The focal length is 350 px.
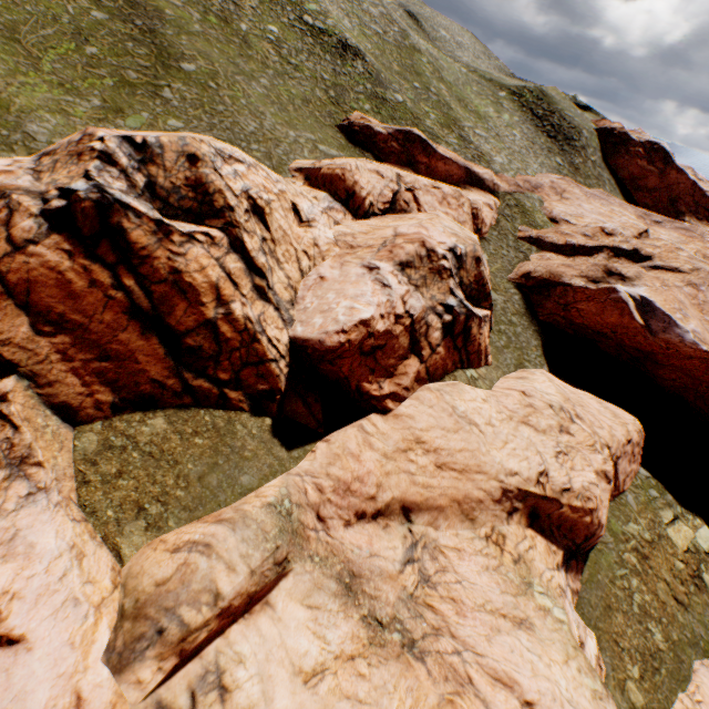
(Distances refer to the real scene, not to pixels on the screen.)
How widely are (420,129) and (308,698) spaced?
46.7 metres

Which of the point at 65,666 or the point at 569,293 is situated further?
the point at 569,293

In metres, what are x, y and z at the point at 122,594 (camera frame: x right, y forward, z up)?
(-7.59, 11.59, -7.84)

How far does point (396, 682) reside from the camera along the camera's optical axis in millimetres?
11570

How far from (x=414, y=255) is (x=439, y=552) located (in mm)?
15442

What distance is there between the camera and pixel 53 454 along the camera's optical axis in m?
12.9

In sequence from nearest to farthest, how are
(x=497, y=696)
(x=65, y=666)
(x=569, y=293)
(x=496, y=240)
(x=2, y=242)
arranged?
1. (x=65, y=666)
2. (x=497, y=696)
3. (x=2, y=242)
4. (x=569, y=293)
5. (x=496, y=240)

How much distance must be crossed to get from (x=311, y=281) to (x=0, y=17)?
26.2m

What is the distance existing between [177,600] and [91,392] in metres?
8.49

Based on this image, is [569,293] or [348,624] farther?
[569,293]

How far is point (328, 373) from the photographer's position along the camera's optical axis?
18.2 meters

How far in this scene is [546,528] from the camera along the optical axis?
17875mm

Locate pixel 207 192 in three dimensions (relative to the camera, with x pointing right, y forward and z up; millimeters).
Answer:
(-6606, 15953, 7304)

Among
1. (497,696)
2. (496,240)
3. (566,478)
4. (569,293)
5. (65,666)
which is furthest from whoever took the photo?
(496,240)

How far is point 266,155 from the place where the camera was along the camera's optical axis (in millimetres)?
26625

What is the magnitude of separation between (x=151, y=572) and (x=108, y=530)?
8.18ft

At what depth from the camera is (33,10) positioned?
79.1ft

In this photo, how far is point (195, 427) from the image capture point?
15617 millimetres

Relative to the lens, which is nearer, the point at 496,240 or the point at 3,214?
the point at 3,214

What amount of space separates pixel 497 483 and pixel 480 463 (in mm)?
1214

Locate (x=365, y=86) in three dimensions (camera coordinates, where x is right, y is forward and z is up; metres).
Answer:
(1.16, 39.00, 29.43)

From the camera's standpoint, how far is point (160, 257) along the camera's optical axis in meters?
14.3

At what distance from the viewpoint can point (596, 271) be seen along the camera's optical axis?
29891 mm
